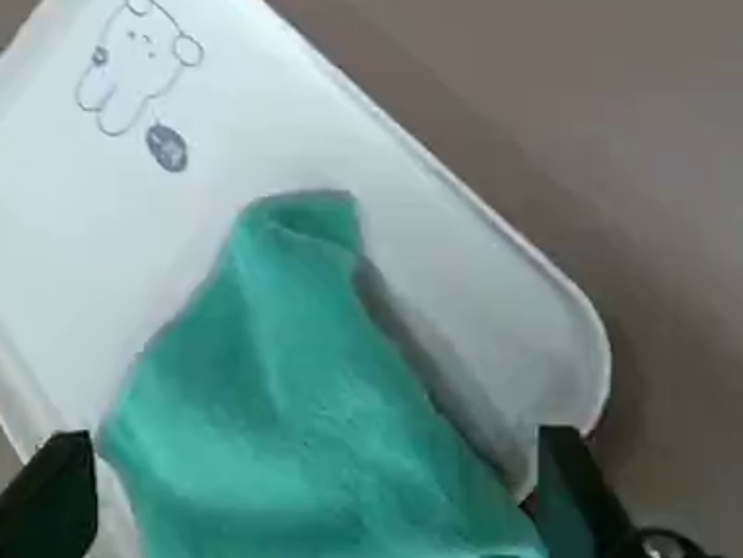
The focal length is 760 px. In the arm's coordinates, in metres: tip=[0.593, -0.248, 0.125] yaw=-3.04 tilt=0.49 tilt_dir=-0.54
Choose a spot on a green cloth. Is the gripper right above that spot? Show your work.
Green cloth: at (314, 446)
Where the gripper would land: (474, 377)
Error right in the image ≈ -0.041 m
Error up in the image ≈ -0.019 m
Image right, in the arm's axes = (cos(yaw), sin(yaw)) = (cos(-3.04), sin(-3.04)) = (-0.995, -0.101)
Image up, in the arm's axes = (-sin(yaw), cos(yaw)) = (0.101, -0.995)
Move = error right × image right + error up × image up = -0.041 × (-0.995, -0.101) + (-0.019) × (0.101, -0.995) = (0.039, 0.023) m
Target = tip + move = (0.593, -0.248) + (0.039, 0.023) = (0.632, -0.225) m
Distance to move = √(0.039² + 0.023²) = 0.045 m
Lined up (within 0.02 m)? 0.045 ≥ 0.02, so no
